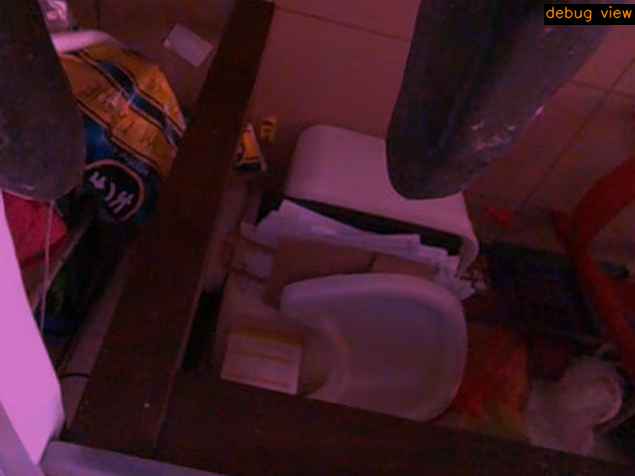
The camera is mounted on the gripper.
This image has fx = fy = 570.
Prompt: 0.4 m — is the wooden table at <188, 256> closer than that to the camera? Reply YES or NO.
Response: NO.

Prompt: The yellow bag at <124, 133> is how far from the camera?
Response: It's roughly 0.820 m from the lens.

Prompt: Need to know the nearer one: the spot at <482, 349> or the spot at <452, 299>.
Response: The nearer one is the spot at <452, 299>.

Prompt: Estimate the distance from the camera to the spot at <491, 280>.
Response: Its depth is about 1.103 m.

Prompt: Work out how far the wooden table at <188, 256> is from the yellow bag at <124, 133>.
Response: Estimated: 0.399 m.

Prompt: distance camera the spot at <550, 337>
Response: Around 1.078 m.

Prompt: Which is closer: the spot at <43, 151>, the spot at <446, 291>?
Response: the spot at <43, 151>

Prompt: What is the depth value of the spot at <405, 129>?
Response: I'd say 0.091 m.

